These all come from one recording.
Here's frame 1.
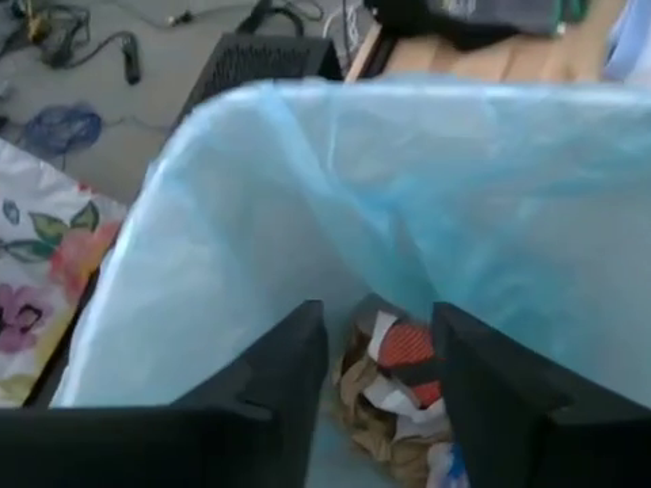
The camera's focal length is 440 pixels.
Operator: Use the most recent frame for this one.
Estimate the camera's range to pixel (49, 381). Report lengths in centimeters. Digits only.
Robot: 119.7
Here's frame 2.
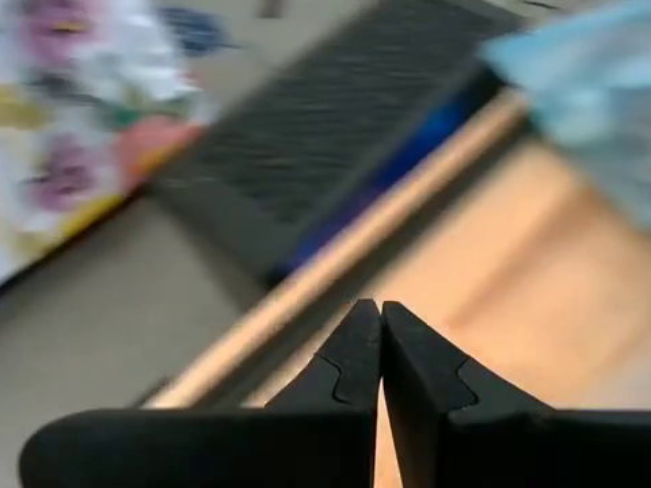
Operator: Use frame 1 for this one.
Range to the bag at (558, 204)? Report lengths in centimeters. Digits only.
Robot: 17.6
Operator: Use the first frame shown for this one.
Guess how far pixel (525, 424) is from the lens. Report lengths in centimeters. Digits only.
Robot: 6.3
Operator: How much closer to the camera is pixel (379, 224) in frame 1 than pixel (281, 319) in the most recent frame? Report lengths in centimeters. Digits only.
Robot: 7.3
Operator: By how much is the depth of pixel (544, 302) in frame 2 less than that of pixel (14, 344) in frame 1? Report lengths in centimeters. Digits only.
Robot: 74.9
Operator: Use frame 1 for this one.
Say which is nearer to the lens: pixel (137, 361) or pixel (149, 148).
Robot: pixel (137, 361)
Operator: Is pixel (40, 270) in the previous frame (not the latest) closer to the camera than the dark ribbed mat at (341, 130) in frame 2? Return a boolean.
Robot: False
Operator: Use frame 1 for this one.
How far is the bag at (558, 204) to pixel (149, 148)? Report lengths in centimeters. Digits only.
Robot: 163.3
